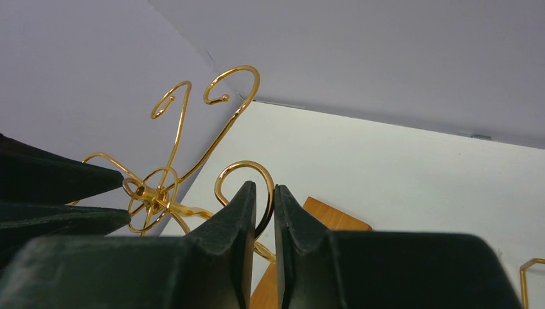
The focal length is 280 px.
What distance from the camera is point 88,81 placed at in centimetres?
53.1

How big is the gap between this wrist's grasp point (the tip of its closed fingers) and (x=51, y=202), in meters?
0.17

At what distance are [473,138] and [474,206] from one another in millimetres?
115

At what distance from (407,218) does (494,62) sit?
0.23 m

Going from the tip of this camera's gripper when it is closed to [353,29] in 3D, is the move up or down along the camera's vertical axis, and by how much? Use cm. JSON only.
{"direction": "up", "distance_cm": 18.6}

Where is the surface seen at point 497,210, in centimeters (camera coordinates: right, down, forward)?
(30.0, 7.5, 36.4)

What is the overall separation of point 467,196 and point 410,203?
0.243 ft

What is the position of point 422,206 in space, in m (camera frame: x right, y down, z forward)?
(0.228, 0.078, 0.415)

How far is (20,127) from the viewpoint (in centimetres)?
47.6

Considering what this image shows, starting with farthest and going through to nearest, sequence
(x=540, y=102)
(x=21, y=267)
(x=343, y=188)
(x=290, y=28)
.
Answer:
1. (x=343, y=188)
2. (x=290, y=28)
3. (x=540, y=102)
4. (x=21, y=267)

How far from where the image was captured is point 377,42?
373 millimetres

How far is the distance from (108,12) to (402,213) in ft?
2.08

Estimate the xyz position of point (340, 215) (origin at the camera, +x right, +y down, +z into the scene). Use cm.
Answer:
(11.5, 10.2, 45.9)

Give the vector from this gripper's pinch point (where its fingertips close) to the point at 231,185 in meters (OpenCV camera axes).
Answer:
(-0.087, 0.055, 0.501)

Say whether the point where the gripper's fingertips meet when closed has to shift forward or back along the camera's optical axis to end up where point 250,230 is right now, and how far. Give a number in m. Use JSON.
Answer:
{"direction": "back", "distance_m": 0.053}

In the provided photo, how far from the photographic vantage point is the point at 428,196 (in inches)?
16.39

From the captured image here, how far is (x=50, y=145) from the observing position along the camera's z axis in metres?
0.51

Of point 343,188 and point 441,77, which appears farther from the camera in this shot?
point 343,188

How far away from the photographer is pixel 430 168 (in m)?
0.44

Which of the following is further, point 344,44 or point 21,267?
point 344,44

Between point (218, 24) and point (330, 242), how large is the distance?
0.56 m

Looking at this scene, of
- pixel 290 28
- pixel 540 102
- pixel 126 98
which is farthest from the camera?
pixel 126 98

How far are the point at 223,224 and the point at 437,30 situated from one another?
34.2 centimetres

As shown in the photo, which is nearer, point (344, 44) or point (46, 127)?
point (344, 44)

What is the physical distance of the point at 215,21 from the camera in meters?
0.52

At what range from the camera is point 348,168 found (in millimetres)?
512

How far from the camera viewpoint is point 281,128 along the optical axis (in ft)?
2.15
